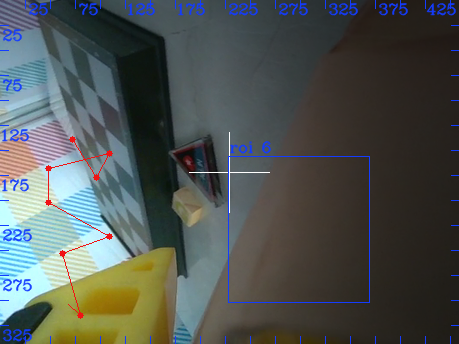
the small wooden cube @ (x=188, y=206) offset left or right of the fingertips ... 1.3 cm left
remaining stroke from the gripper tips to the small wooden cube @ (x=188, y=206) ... 20.2 cm
